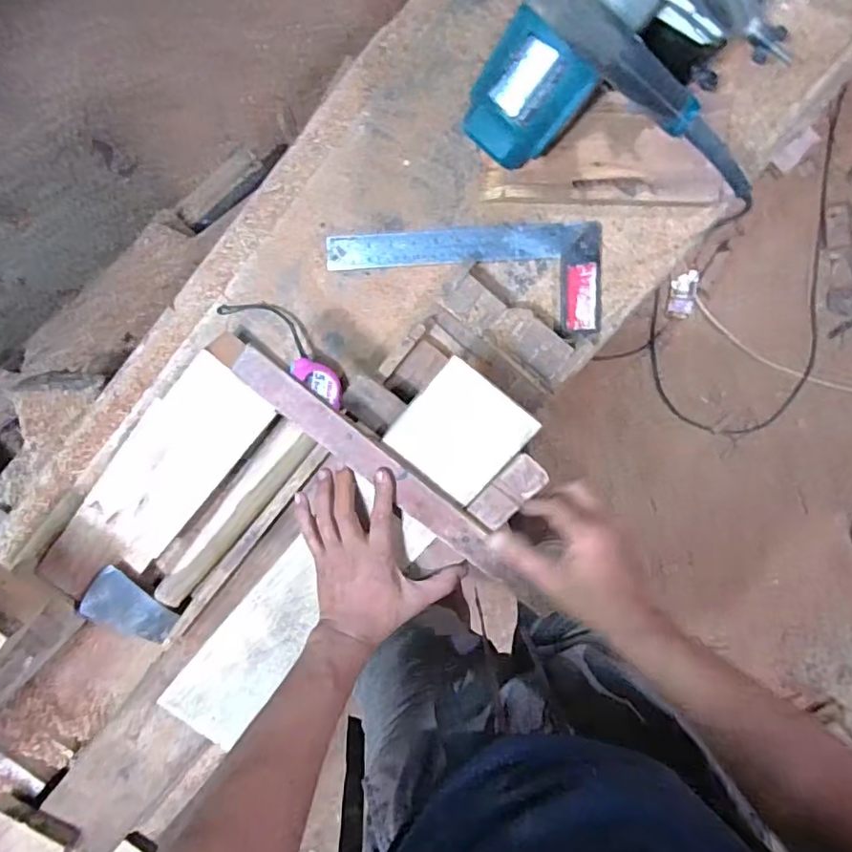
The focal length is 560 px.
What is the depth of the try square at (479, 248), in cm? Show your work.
Edges: (327, 268), (600, 268)
Actual span: about 31.1 cm
Span in the image = 600 - 327 = 273 px
Depth = focal length * actual span / span in the image = 560 * 31.1 / 273 = 63.8 cm
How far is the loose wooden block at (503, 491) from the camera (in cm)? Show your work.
Edges: (480, 520), (538, 463)
Actual span: about 7.9 cm
Span in the image = sqrt((538 - 480)^2 + (520 - 463)^2) = 81 px
Depth = focal length * actual span / span in the image = 560 * 7.9 / 81 = 54.6 cm
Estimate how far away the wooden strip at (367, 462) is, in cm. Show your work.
Edges: (236, 358), (545, 604)
Actual span: about 37.8 cm
Span in the image = sqrt((545 - 236)^2 + (604 - 358)^2) = 395 px
Depth = focal length * actual span / span in the image = 560 * 37.8 / 395 = 53.6 cm
